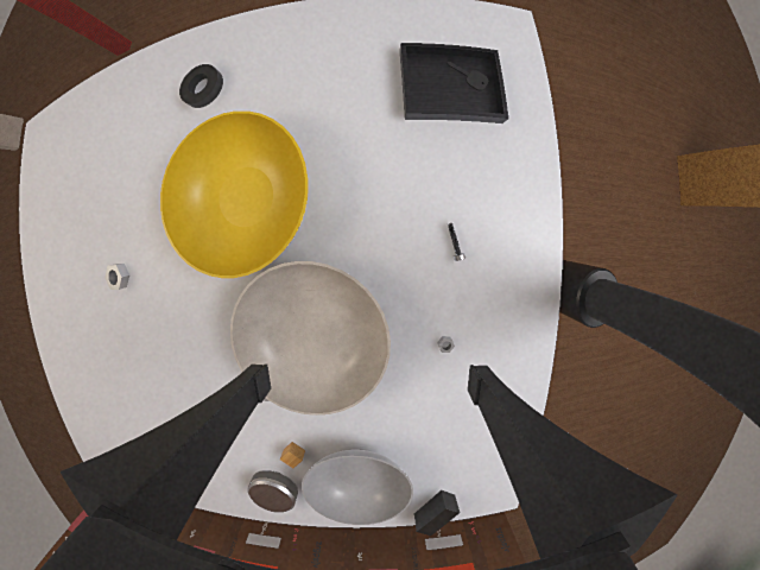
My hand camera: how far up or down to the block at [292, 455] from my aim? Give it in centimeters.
down: 25.3 cm
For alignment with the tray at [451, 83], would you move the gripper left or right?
right
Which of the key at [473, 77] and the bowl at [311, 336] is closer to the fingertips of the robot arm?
the bowl
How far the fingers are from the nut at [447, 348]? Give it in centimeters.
27.5 cm
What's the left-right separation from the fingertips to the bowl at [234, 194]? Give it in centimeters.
left: 18.6 cm
